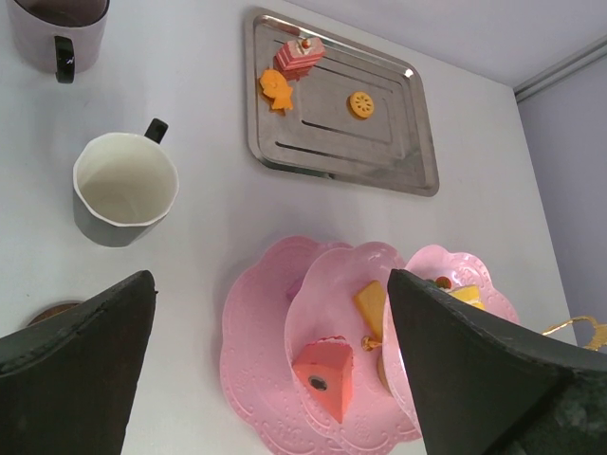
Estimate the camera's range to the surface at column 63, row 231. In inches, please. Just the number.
15.2

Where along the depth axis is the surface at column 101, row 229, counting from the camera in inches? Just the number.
13.0

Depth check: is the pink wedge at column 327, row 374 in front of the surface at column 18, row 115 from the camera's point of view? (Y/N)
Y.

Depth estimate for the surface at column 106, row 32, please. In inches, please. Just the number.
18.4

